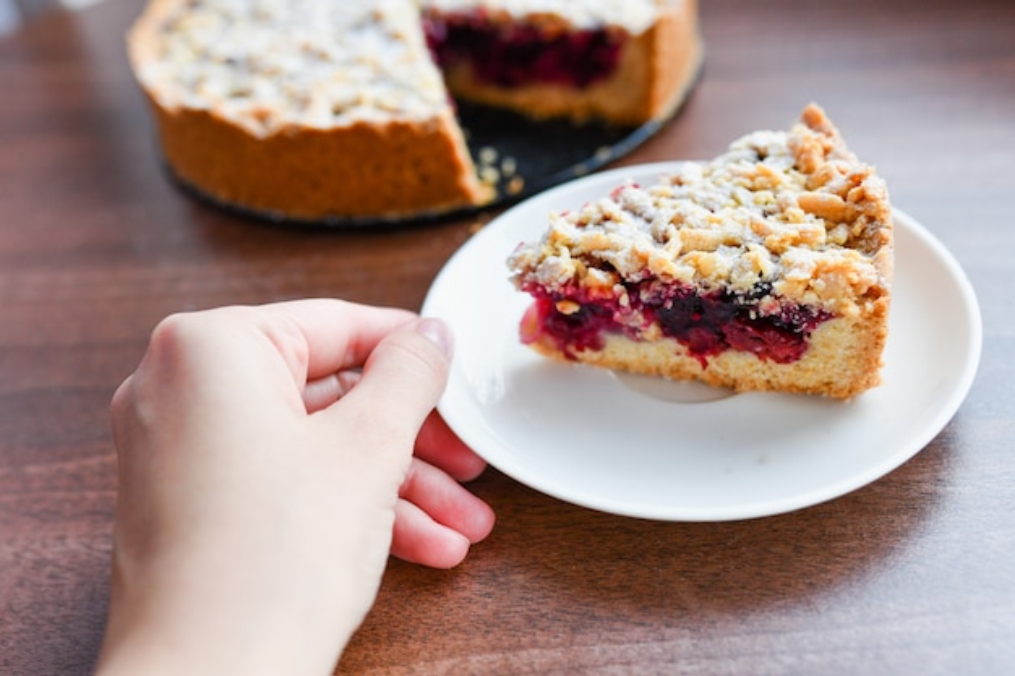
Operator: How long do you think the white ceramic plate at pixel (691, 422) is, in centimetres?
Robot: 17.5
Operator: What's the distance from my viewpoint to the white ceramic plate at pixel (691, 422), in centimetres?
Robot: 52.8
